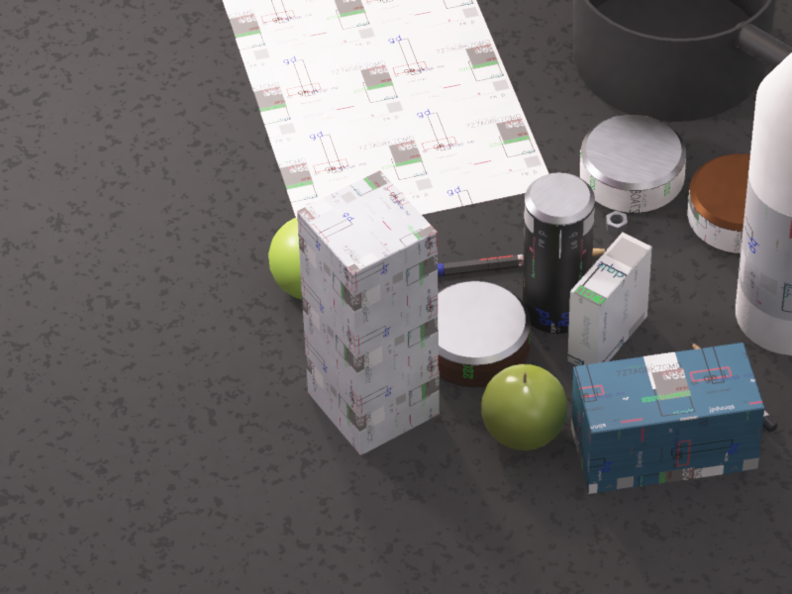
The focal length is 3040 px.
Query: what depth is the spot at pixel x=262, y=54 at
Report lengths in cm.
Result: about 258 cm
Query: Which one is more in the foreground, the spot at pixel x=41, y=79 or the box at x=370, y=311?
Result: the box at x=370, y=311
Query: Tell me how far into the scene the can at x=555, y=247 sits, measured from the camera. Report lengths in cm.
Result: about 229 cm
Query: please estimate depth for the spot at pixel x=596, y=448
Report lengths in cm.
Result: about 223 cm
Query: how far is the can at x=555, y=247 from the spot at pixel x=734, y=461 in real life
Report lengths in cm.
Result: about 21 cm
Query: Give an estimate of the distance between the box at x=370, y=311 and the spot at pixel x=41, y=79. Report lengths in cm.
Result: about 52 cm
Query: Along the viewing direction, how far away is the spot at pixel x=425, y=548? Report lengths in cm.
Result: about 224 cm
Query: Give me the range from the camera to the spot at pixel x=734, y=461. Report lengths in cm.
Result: about 227 cm
